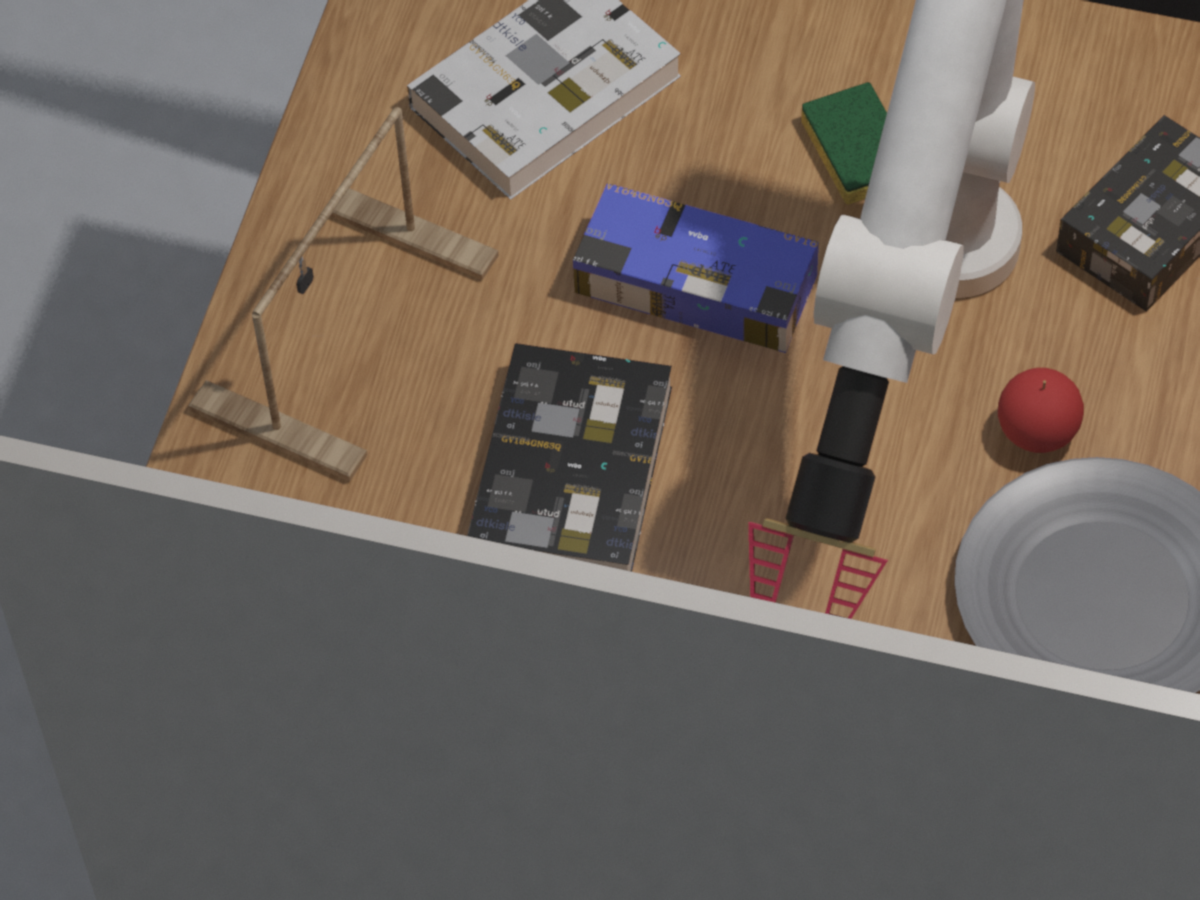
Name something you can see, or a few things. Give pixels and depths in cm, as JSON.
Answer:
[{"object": "box", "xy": [1140, 217], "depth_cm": 320.5}, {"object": "book", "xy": [573, 455], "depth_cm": 310.8}]

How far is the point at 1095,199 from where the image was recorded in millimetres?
3217

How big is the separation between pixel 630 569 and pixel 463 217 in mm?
396

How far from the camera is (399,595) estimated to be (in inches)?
106.02

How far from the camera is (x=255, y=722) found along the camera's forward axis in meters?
2.932

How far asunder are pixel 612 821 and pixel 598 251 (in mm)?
546

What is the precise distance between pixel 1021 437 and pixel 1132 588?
0.519 ft

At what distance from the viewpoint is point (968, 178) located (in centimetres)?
311.4

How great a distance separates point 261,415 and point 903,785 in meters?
0.726

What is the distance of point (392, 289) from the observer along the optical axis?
10.648ft

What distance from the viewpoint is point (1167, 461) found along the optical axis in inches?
123.20

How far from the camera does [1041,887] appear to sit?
2813 mm

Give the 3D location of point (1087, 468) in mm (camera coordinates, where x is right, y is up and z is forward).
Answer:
(410, -16, 3103)

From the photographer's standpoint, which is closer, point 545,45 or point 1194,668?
point 1194,668

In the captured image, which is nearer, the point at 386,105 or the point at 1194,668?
the point at 1194,668

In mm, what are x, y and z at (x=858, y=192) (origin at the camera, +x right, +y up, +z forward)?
(229, 228, 3270)

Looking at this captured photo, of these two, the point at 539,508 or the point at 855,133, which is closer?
the point at 539,508

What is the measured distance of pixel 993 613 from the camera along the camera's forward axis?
119.68 inches
